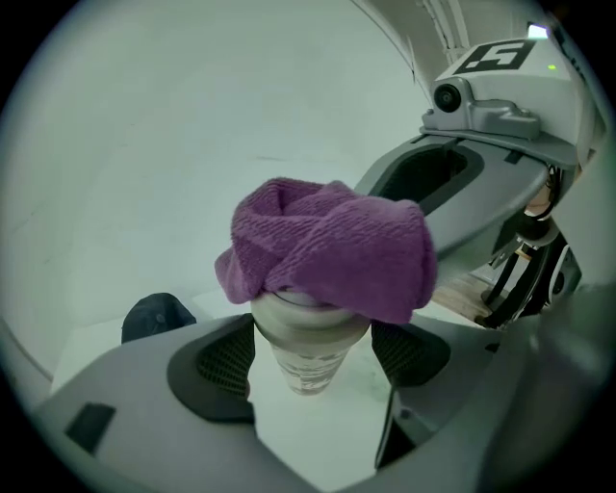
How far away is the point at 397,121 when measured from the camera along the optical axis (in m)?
0.598

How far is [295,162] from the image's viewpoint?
1.234 ft

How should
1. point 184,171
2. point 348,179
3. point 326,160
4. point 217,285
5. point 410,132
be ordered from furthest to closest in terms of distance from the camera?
point 410,132
point 348,179
point 326,160
point 217,285
point 184,171

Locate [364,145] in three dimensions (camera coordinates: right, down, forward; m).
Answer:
(0.225, -0.401, 0.508)

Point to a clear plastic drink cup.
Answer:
(310,355)

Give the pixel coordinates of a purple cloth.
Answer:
[327,251]

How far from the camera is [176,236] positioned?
10.14 inches

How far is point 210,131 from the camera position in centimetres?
22.9

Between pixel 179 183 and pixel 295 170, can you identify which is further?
pixel 295 170

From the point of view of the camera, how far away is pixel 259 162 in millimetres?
321

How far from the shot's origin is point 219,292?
0.320m

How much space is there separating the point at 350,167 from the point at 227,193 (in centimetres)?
43.7

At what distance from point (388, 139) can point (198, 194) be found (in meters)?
0.836

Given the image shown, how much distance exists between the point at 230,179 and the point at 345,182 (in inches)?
15.35

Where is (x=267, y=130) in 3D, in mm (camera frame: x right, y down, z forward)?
(-104, -282, 300)

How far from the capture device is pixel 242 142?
10.97 inches

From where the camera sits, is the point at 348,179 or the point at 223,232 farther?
the point at 348,179

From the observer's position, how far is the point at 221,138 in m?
0.249

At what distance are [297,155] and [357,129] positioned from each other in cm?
30.3
